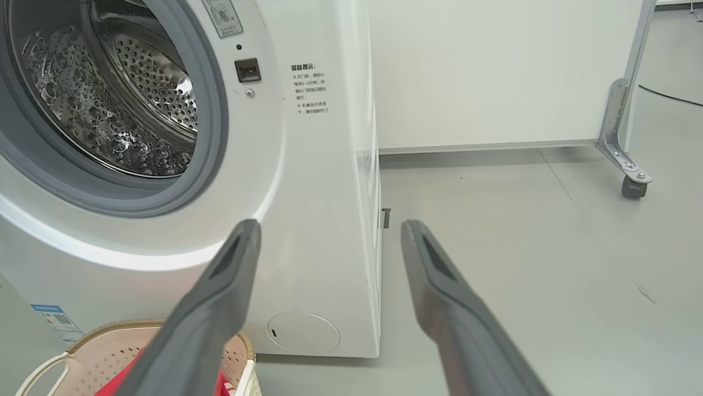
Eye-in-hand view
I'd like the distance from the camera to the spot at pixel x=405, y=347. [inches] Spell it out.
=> twenty-three inches
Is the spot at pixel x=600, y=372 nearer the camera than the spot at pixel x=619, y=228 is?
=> yes
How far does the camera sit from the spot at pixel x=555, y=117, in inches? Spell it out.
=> thirty-eight inches
